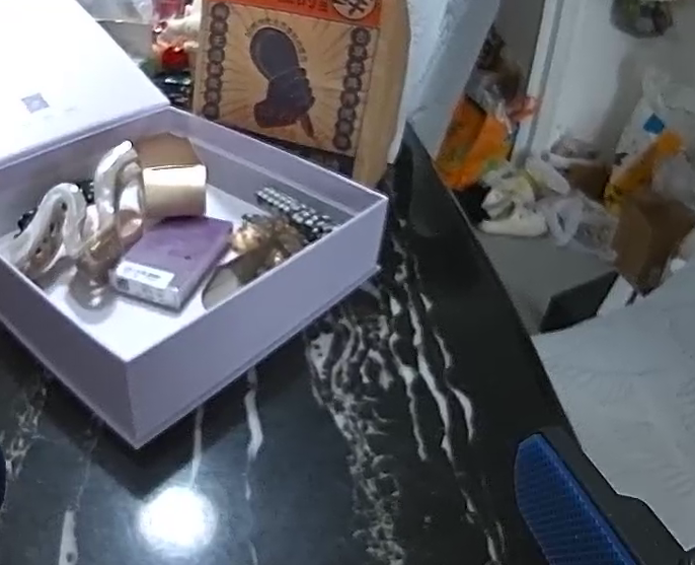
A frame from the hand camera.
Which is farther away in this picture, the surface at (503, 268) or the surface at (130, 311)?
the surface at (503, 268)

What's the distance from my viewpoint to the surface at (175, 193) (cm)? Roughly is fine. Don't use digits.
forty-one centimetres

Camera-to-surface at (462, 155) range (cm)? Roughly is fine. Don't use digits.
two hundred seven centimetres

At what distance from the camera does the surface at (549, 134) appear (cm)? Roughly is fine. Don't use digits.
two hundred fourteen centimetres

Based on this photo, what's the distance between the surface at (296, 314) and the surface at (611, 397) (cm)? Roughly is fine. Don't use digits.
fifty-four centimetres

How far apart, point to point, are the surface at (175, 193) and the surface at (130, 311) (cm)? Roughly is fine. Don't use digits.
nine centimetres

